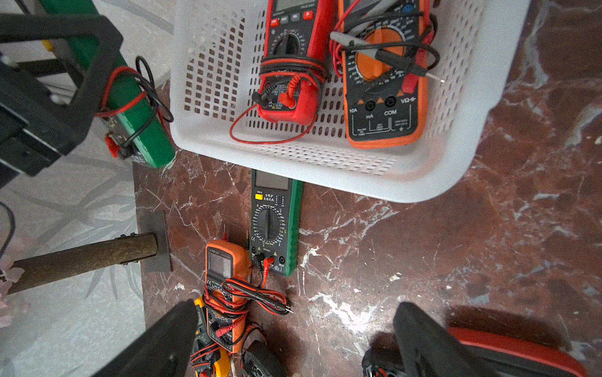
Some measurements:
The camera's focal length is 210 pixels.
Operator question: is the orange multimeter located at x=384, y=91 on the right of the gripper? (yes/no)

Yes

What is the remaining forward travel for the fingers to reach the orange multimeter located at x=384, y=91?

About 16.2 cm

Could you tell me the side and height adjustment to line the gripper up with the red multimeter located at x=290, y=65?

Left 0.6 cm / up 9.8 cm

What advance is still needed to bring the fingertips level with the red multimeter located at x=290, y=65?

About 20.4 cm

